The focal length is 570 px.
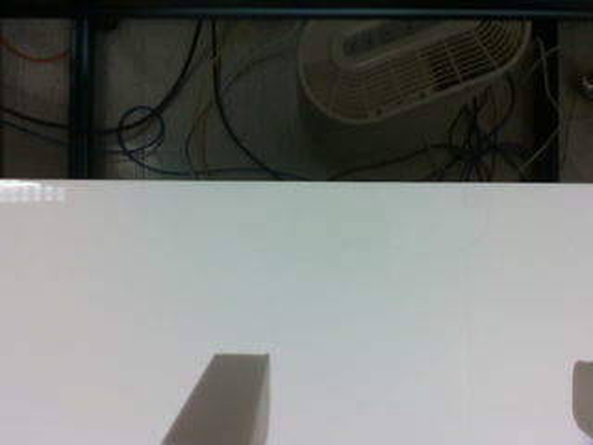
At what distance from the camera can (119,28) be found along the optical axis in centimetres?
144.6

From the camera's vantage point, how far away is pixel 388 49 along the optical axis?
0.994m

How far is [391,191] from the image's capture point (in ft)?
1.481

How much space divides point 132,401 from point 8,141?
1202 millimetres

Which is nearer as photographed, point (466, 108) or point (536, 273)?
point (536, 273)

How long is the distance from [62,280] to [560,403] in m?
0.398

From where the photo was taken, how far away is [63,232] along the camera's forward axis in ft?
1.480

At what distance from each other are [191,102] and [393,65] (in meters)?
0.611

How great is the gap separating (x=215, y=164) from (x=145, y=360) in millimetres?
1009

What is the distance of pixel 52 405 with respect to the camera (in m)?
0.446

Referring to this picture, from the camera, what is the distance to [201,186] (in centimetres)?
45.3

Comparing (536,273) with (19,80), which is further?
(19,80)

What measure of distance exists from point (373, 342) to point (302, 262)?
0.272ft

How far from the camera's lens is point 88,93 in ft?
4.634

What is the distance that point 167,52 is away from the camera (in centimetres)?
144.0

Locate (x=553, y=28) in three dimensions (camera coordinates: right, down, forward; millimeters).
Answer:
(635, -478, 1425)

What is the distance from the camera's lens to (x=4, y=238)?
45.2 cm

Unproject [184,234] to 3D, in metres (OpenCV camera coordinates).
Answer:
(-0.090, 0.011, 0.450)

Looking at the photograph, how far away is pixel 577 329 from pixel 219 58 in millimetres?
1164

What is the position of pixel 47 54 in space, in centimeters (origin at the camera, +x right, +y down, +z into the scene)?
(-62.8, -41.8, 144.1)

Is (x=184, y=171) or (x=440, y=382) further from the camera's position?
(x=184, y=171)
